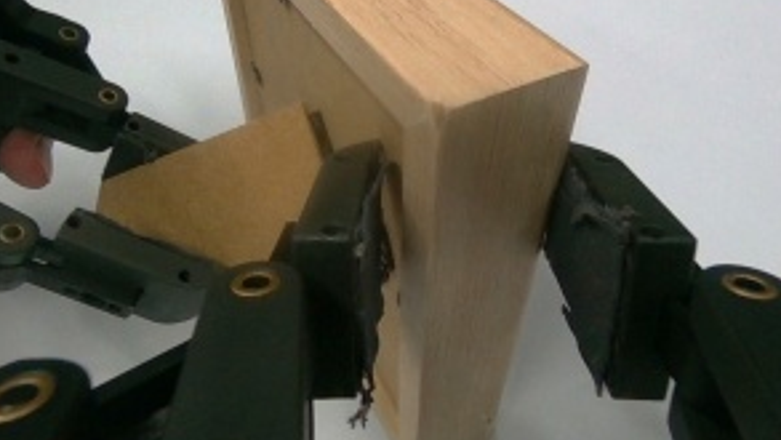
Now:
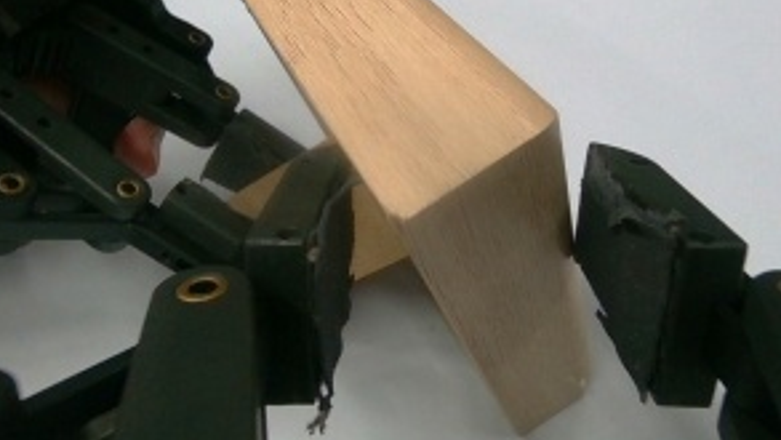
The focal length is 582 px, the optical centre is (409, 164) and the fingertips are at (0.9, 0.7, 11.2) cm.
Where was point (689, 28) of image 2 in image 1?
[607, 26]
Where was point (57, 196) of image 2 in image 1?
out of view
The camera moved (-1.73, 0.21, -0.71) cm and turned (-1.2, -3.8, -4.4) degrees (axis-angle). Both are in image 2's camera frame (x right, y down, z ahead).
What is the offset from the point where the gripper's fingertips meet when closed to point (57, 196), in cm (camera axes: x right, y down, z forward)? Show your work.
Match in image 1: out of view, so can't triangulate
Depth ≈ 12.5 cm
Right of the camera = (x − centre x) × depth ÷ focal length = (57 − 409) × 12.5 ÷ 582 = -7.6 cm
Down from the camera = (y − centre y) × depth ÷ focal length = (196 − 164) × 12.5 ÷ 582 = 0.7 cm
Offset = (right, down, depth) − fingertips = (-7.6, 0.7, 12.5) − (0.9, 0.7, 11.2) = (-8.5, 0.0, 1.3) cm
Between the fingers? no
